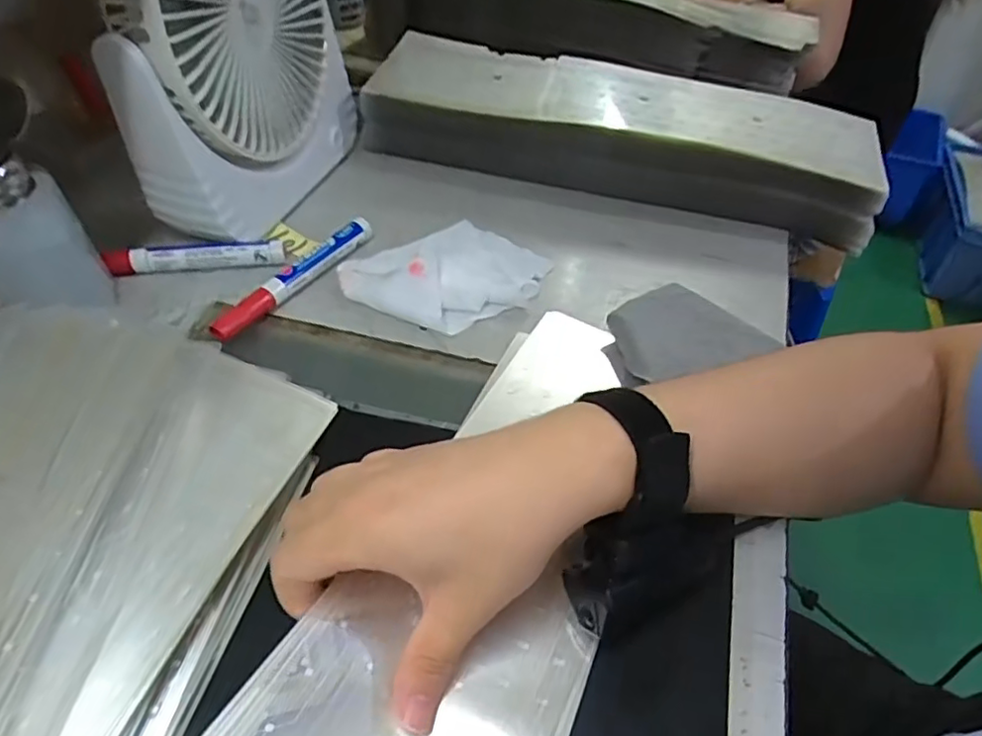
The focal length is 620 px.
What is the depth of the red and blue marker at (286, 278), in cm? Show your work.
Edges: (212, 337), (369, 226)
Real size across the line of sight ≈ 13.1 cm
Size in pixels = √((369 − 212)² + (337 − 226)²) = 192 px
Distance = focal length × real size ÷ size in pixels = 620 × 13.1 ÷ 192 = 42.3 cm
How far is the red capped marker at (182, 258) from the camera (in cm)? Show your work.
Edges: (103, 263), (287, 251)
Real size across the line of sight ≈ 12.6 cm
Size in pixels = √((287 − 103)² + (263 − 251)²) = 184 px
Distance = focal length × real size ÷ size in pixels = 620 × 12.6 ÷ 184 = 42.5 cm
